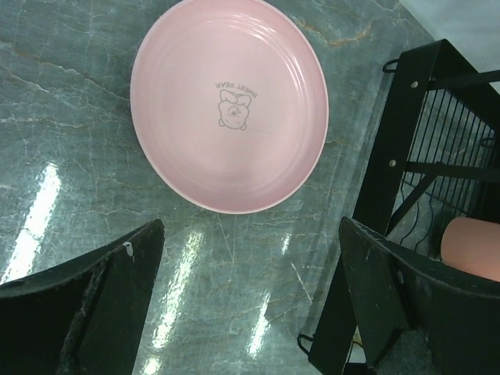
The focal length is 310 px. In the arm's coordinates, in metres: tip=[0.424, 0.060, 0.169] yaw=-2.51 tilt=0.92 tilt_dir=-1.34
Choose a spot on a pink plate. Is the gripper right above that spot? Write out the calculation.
Pink plate: pixel (230, 105)
Going straight down, the gripper lands at: (175, 199)
Offset right in the image ≈ 0.053 m
Offset up in the image ≈ 0.090 m
Image right, in the arm's axes = (cos(yaw), sin(yaw)) = (cos(-2.51), sin(-2.51)) = (-0.807, -0.590)
Image up, in the arm's axes = (-sin(yaw), cos(yaw)) = (0.590, -0.807)
Move = offset right × image right + offset up × image up = 0.053 × (-0.807, -0.590) + 0.090 × (0.590, -0.807) = (0.010, -0.104) m
Target = tip + move = (0.424, 0.060) + (0.010, -0.104) = (0.434, -0.044) m
Length of the move = √(0.010² + (-0.104)²) = 0.104 m
Lined up (within 0.02 m)? 0.104 ≥ 0.02, so no
